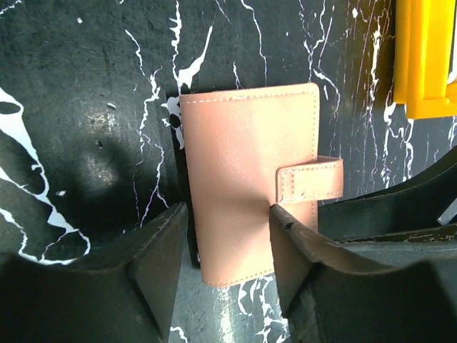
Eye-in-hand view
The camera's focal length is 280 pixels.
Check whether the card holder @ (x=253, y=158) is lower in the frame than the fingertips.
no
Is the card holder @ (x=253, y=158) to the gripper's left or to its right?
right
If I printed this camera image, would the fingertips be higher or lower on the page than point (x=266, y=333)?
higher
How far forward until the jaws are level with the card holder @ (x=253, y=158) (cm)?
1.7cm
